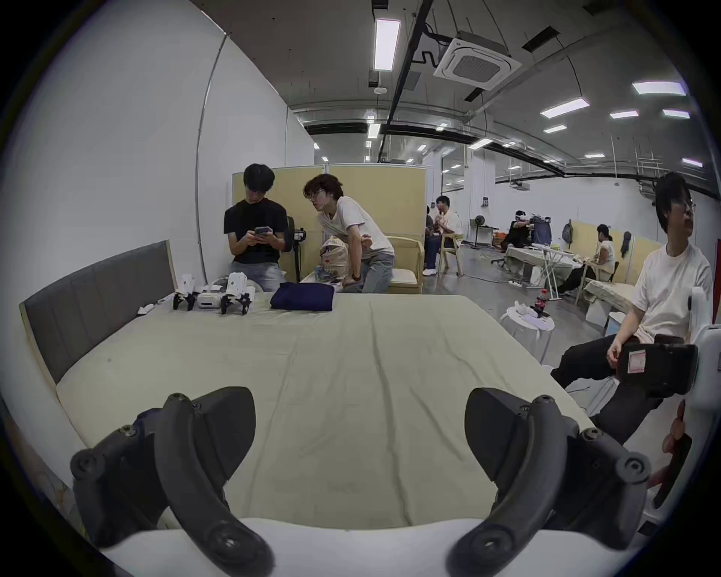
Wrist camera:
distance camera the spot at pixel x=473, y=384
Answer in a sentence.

In camera coordinates, the spot at pixel x=473, y=384 has a depth of 526 millimetres.

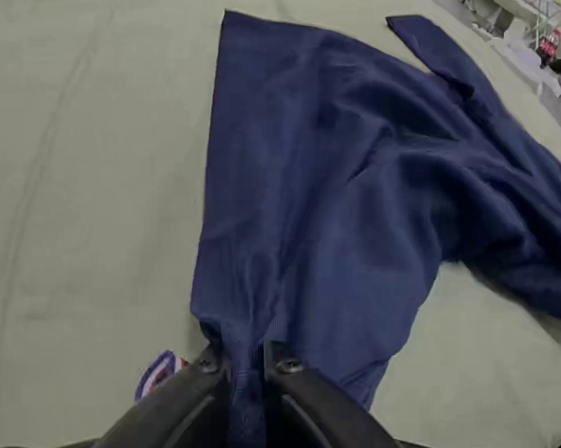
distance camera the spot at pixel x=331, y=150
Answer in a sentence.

In camera coordinates, the spot at pixel x=331, y=150 has a depth of 252 millimetres.

